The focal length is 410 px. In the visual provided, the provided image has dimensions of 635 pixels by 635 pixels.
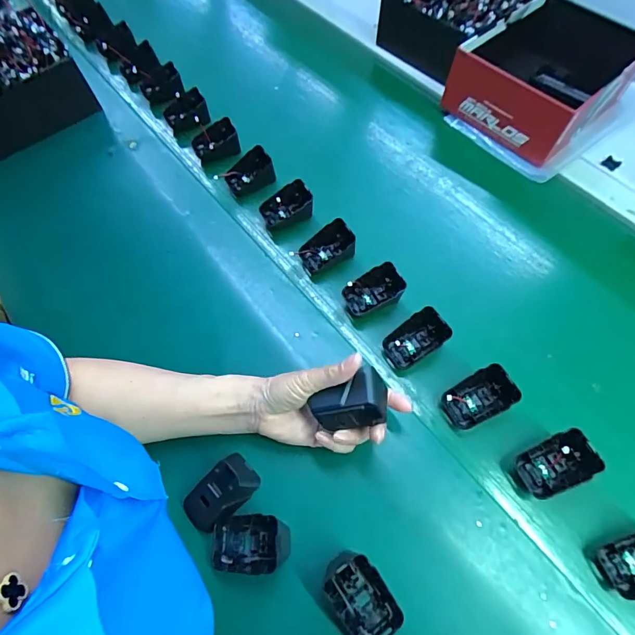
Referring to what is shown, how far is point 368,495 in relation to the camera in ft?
1.324

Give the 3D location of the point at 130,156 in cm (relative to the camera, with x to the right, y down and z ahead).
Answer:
(-29.9, -25.7, 65.4)

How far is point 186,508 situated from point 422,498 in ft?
0.740

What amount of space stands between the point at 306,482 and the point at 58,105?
0.670m

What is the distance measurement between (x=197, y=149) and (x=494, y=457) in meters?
0.574

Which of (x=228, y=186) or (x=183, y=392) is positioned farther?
(x=228, y=186)

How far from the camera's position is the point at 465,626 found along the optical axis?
351 millimetres

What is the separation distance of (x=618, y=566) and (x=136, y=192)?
73.2 centimetres

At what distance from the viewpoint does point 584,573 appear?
0.364 metres

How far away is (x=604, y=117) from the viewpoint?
2.081 ft

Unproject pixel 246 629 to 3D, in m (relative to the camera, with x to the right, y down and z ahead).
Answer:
(-0.060, 0.263, 0.346)

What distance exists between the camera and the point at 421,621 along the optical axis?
0.355 meters

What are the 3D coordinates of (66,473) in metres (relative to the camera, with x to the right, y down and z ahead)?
(-0.132, 0.082, 0.216)

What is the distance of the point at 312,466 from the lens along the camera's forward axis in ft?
1.365

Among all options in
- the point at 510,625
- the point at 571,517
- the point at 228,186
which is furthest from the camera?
the point at 228,186

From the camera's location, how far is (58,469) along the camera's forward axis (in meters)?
0.213

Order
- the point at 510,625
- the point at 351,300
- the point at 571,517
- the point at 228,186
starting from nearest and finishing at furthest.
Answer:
the point at 510,625 < the point at 571,517 < the point at 351,300 < the point at 228,186

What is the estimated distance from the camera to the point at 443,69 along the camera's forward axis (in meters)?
0.692

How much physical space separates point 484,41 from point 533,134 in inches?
6.45

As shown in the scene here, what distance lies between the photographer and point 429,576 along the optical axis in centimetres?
36.9

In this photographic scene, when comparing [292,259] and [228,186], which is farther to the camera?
[228,186]

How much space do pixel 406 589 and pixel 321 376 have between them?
0.679 feet
